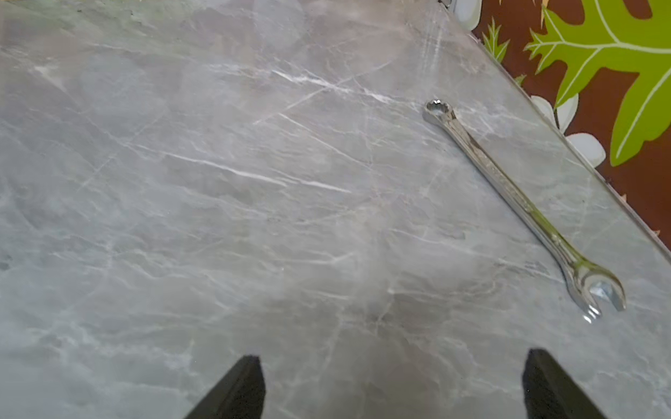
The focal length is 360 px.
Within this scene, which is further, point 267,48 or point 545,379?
point 267,48

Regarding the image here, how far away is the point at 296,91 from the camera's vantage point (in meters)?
0.291

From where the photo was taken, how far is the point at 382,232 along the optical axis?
8.50 inches

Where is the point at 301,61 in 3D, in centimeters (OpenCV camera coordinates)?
(-2.9, -12.2, 31.5)

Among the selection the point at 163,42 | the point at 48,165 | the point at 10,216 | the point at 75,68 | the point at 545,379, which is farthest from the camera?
the point at 163,42

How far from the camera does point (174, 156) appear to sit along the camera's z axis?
0.820 ft

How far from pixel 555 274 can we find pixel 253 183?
0.188m

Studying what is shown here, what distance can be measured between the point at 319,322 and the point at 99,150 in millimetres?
180

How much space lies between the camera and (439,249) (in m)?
0.209

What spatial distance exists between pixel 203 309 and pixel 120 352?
0.116ft

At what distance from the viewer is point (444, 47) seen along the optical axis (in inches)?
13.18

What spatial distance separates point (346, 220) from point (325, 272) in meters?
0.034

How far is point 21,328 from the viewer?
19.0 centimetres

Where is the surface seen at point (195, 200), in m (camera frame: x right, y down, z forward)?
(-0.081, -0.007, 0.230)

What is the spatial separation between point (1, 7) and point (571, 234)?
50.3 cm

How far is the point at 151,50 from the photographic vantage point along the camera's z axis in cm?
31.9

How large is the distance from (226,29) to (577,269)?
340mm

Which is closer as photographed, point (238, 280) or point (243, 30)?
point (238, 280)

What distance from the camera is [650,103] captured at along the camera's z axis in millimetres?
241

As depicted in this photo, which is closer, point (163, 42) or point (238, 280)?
point (238, 280)

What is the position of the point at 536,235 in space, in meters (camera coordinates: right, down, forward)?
(0.124, 0.015, 0.212)

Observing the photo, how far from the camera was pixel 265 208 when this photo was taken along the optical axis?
22.6 cm

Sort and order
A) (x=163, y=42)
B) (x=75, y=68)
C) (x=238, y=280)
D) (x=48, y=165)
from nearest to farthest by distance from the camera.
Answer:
(x=238, y=280) < (x=48, y=165) < (x=75, y=68) < (x=163, y=42)
